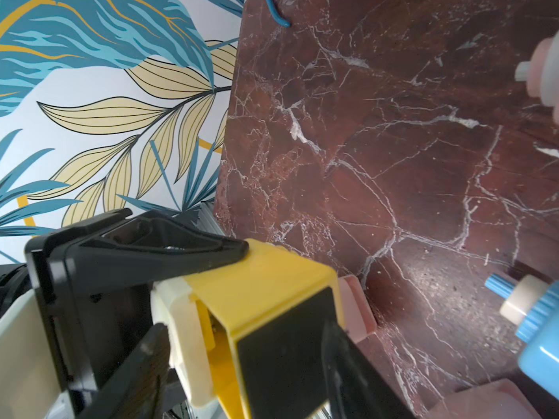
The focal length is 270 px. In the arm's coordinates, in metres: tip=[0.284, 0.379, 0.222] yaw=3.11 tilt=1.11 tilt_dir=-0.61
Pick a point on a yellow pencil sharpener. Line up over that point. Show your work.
Yellow pencil sharpener: pixel (246, 314)
Where the gripper would land: (482, 265)
Offset right in the picture ≈ 0.009 m (measured in the arm's xy plane; from this camera angle, the point appears left of the landing spot)
Offset up in the picture ≈ 0.011 m (measured in the arm's xy plane; from this camera angle, the point appears below the landing spot)
Picture right, in the arm's axes = (cos(yaw), sin(yaw)) = (cos(3.11), sin(3.11)) = (-1.000, 0.032)
Picture up, in the arm's axes = (-sin(yaw), cos(yaw)) = (-0.032, -1.000)
Move = offset right × picture right + offset up × picture up = 0.009 × (-1.000, 0.032) + 0.011 × (-0.032, -1.000) = (-0.009, -0.011) m
New position = tip + move = (0.284, 0.379) + (-0.009, -0.011) = (0.275, 0.368) m
Length of the move = √((-0.009)² + (-0.011)²) = 0.014 m
Lined up before moving (within 0.02 m)? 0.014 < 0.02, so yes
